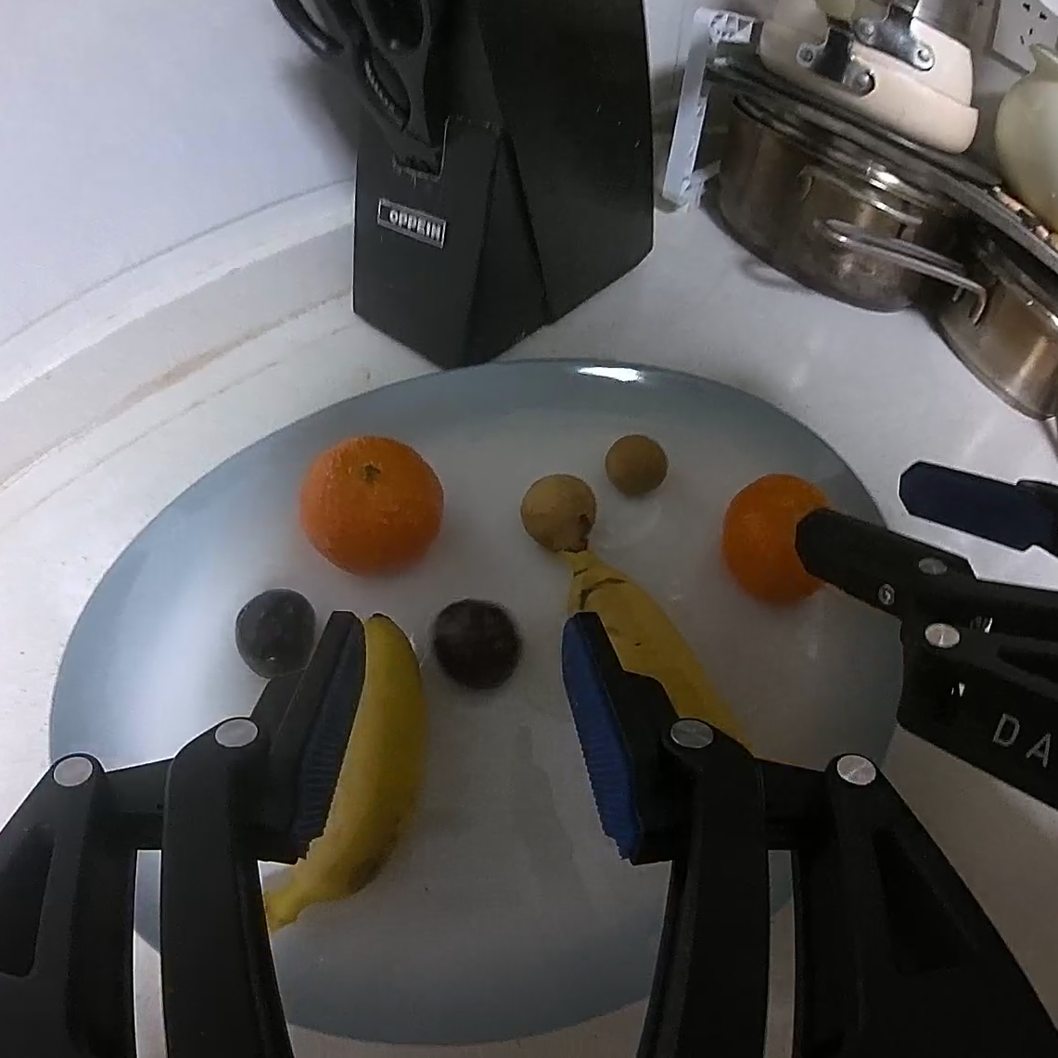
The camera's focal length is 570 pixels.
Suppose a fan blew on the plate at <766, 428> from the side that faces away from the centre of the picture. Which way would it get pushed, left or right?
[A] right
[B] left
[B] left
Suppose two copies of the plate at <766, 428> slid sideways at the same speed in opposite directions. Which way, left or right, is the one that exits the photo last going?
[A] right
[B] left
[B] left
